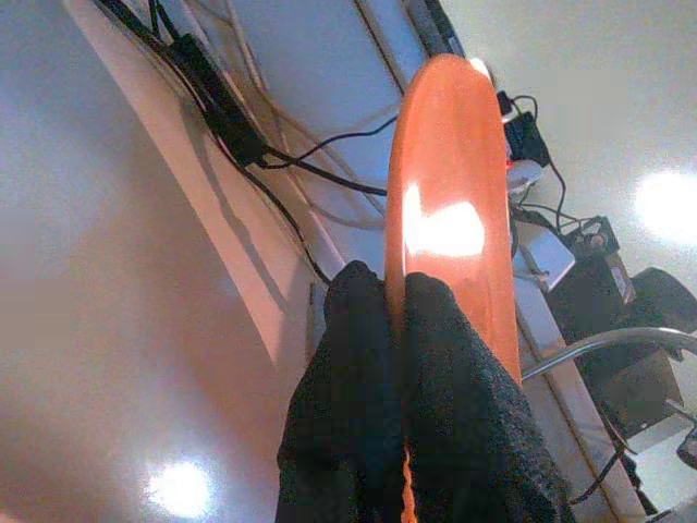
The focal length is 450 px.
Which sits further from the lens, the spot at [131, 266] or the spot at [244, 72]?
The spot at [244, 72].

What's the depth to the spot at [230, 233]?
0.305m.

Work out how far the spot at [17, 177] is from the camera's viewpoint.
0.139m.

